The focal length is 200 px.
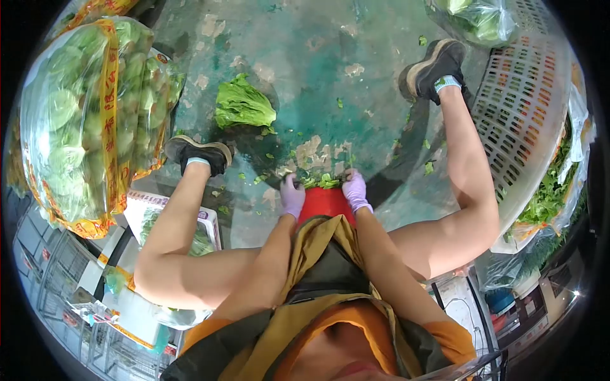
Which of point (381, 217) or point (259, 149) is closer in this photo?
point (259, 149)

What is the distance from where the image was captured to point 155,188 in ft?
2.122

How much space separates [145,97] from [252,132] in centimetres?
32.8

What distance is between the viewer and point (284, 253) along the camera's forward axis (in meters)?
0.389

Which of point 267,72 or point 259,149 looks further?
point 259,149

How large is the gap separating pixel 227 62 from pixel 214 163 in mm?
285

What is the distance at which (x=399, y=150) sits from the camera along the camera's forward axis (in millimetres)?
562

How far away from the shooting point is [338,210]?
0.584 m

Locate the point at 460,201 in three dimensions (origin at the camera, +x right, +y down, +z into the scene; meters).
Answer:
(0.343, 0.033, 0.331)

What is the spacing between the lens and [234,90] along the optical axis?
0.391 metres

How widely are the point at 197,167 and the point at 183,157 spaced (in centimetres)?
5.9

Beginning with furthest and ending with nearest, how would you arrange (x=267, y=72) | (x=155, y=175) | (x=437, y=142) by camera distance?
(x=155, y=175)
(x=437, y=142)
(x=267, y=72)

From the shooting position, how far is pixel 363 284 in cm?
37.3

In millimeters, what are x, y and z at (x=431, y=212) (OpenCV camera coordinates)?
(570, 118, 750)

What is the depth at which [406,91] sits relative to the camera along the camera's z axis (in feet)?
1.482

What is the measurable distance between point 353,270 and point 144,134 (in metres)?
0.584

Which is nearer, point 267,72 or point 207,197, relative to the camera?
point 267,72

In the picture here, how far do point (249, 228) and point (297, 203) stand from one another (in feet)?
1.098

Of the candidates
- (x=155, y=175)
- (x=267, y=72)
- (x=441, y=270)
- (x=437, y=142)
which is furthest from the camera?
(x=155, y=175)

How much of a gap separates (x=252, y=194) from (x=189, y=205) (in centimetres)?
29.7

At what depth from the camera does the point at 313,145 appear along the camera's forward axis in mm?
563

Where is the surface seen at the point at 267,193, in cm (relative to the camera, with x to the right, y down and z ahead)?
(-13.5, 2.5, 67.4)

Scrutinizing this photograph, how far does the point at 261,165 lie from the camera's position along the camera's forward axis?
1.981ft
